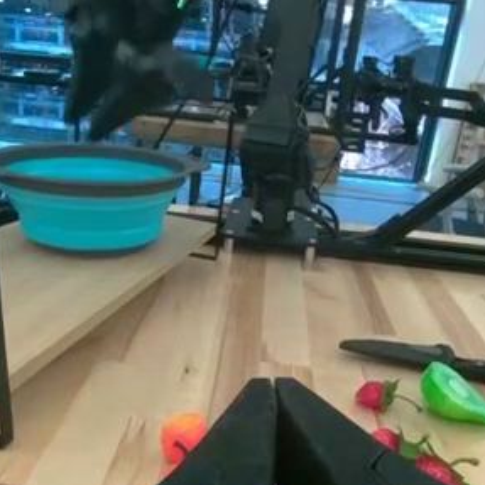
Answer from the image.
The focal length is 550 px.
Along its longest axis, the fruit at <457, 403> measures 2 inches.
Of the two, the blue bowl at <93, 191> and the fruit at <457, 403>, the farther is the blue bowl.
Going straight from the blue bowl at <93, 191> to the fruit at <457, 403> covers 14 inches.
